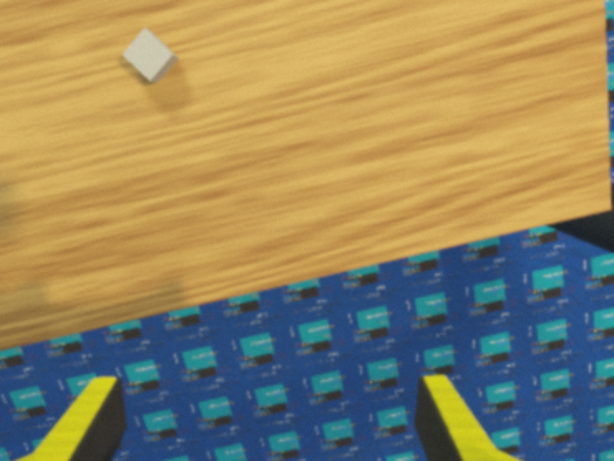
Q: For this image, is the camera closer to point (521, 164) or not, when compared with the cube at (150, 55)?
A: nope
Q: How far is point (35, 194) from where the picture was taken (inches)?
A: Depth: 12.6 inches.
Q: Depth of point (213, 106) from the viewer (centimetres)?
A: Looks like 31.7 centimetres.
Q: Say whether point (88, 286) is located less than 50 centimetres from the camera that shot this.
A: yep
